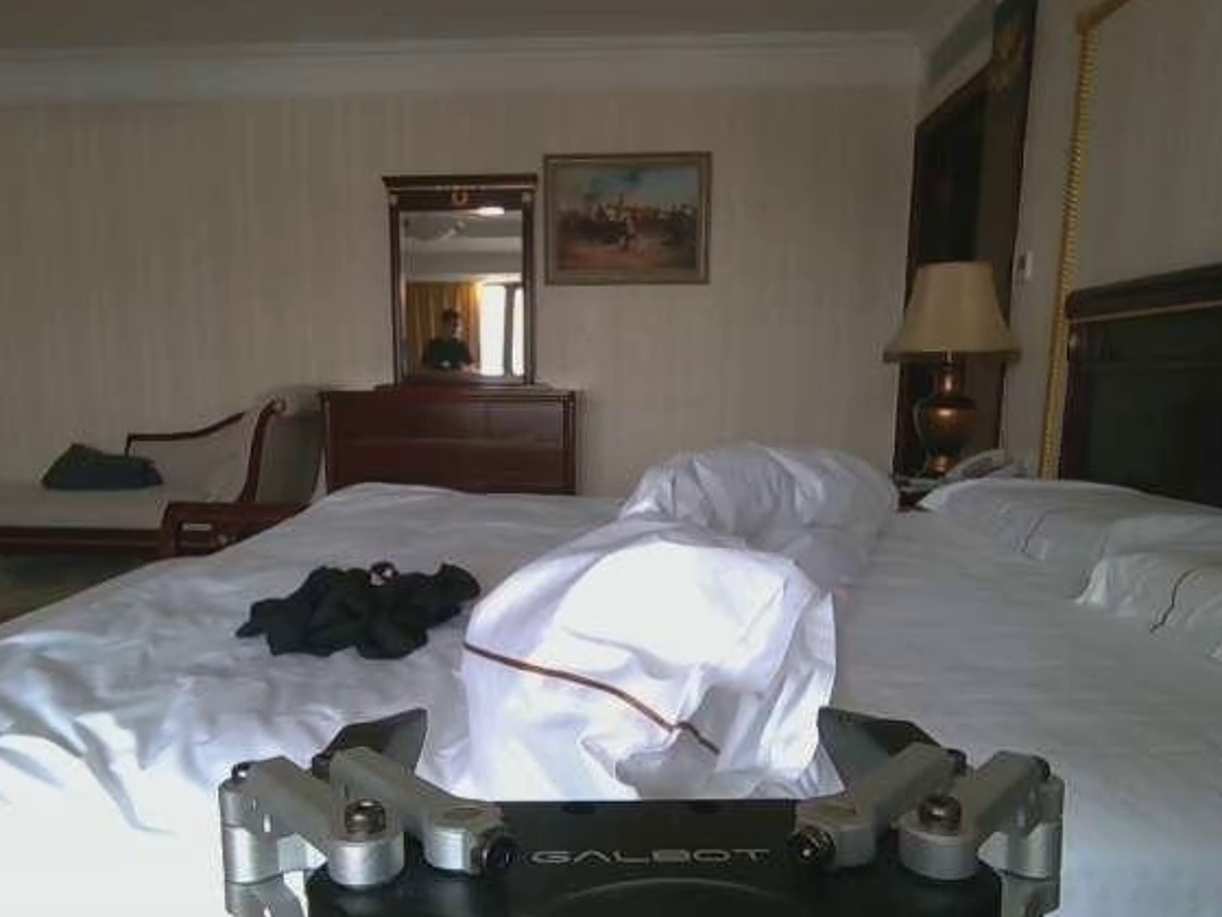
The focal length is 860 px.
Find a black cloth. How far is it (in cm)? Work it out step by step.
Position in the image: (378, 610)
Opposite edges: (252, 606), (457, 613)
Span in the image = sqrt((457 - 252)**2 + (613 - 606)**2) = 205 px
Actual span ~ 26.8 cm
Distance from the camera = focal length * actual span / span in the image = 860 * 26.8 / 205 = 112.4 cm
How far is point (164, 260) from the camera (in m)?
4.275
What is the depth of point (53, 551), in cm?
434.3
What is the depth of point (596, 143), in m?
4.057
